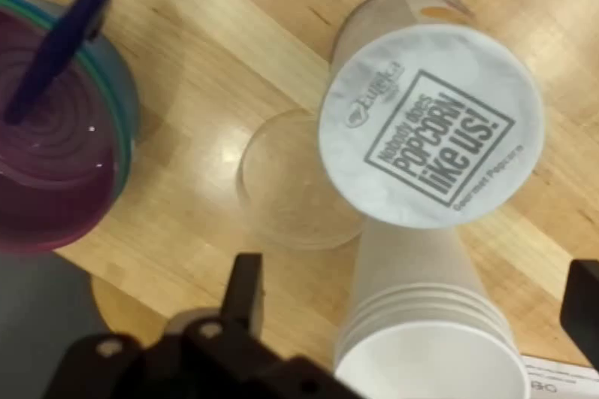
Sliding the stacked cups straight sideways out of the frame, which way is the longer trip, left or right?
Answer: left
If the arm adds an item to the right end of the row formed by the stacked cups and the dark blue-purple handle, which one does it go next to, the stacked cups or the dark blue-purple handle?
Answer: the stacked cups
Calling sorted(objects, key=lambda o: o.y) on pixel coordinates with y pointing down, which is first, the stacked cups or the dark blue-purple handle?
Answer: the dark blue-purple handle
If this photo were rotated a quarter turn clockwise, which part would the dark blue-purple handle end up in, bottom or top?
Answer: top
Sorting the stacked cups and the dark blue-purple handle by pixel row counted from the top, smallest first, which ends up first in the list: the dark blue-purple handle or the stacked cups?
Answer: the dark blue-purple handle
